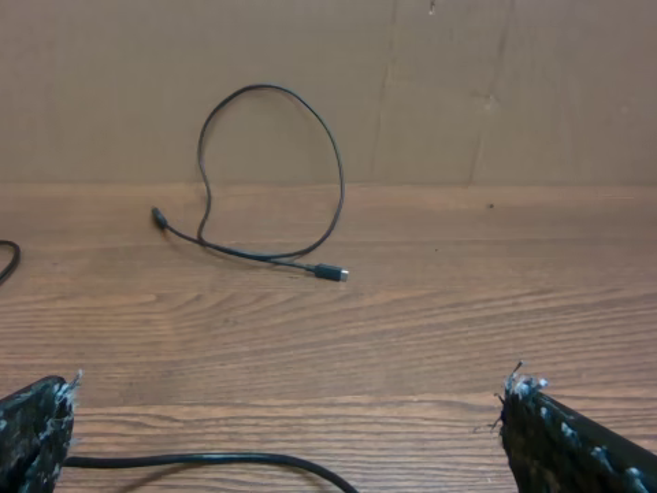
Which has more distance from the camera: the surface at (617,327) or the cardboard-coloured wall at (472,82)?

The cardboard-coloured wall at (472,82).

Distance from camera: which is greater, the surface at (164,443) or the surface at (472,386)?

The surface at (472,386).

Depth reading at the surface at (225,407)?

About 29.1 centimeters.

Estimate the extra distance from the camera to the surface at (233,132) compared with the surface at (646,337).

About 18.7 centimeters.

